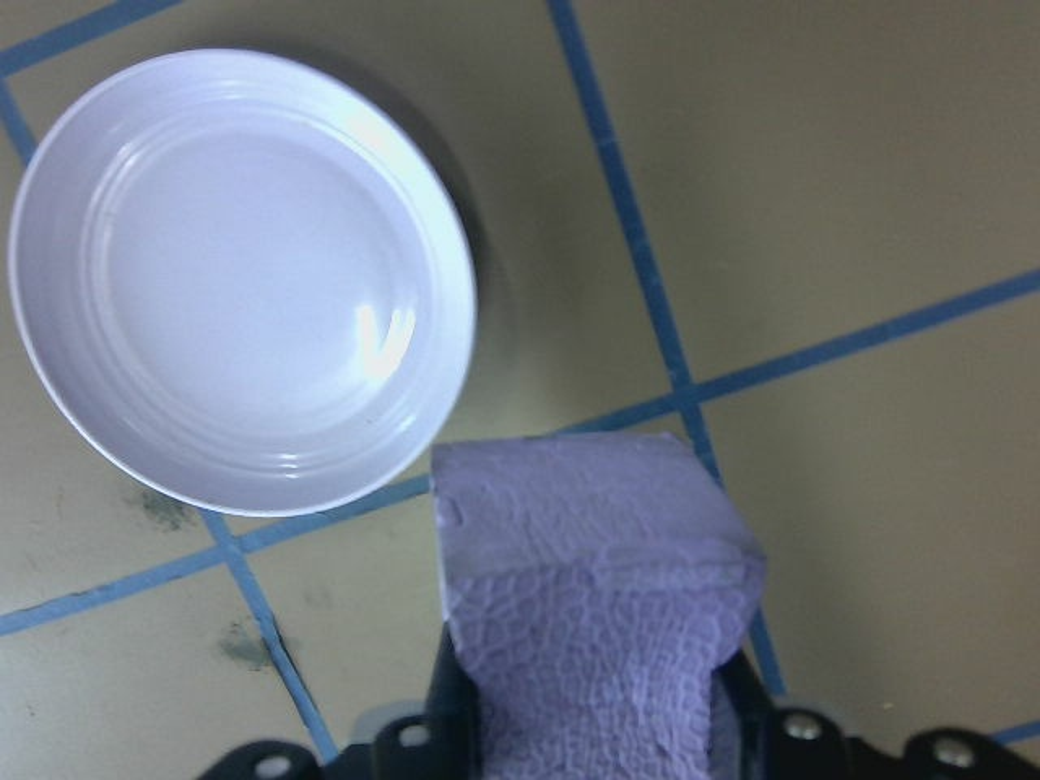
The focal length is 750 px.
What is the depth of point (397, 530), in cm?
37.6
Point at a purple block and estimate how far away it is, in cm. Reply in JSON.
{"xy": [605, 569], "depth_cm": 12.4}
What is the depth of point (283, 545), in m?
0.378
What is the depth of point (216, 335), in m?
0.347
